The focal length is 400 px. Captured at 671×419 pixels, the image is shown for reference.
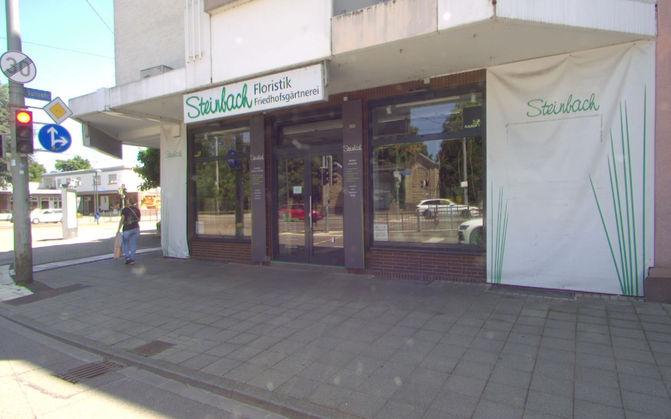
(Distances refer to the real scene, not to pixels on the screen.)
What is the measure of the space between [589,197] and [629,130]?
3.17 ft

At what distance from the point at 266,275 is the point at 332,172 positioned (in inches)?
332

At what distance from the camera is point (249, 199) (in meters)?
9.68

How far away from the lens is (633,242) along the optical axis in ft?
17.4

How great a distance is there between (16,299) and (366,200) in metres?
6.26

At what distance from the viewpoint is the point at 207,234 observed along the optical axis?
382 inches

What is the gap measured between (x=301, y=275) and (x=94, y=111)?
571 centimetres

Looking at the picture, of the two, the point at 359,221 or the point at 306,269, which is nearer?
the point at 359,221

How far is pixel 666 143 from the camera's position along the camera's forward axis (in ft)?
16.7

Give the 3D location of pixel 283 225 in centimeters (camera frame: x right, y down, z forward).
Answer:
(-116, 34, 902)

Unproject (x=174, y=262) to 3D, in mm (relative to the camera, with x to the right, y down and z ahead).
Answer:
(-3790, 1205, 9510)

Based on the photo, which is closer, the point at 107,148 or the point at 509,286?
the point at 509,286

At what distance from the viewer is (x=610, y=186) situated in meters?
5.44

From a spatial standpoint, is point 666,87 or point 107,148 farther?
point 107,148

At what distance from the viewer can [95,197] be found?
65.9 metres

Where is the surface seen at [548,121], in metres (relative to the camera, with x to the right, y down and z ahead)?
(3.10, -1.23, 5.81)

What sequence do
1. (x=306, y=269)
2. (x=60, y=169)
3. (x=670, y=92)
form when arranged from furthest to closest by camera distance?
(x=60, y=169) → (x=306, y=269) → (x=670, y=92)

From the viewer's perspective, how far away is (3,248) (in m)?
15.3

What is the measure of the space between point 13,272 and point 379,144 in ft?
29.3

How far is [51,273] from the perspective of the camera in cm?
908

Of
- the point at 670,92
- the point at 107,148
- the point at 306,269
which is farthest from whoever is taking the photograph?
the point at 107,148

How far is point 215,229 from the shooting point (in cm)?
988

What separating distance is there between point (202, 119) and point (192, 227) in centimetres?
361
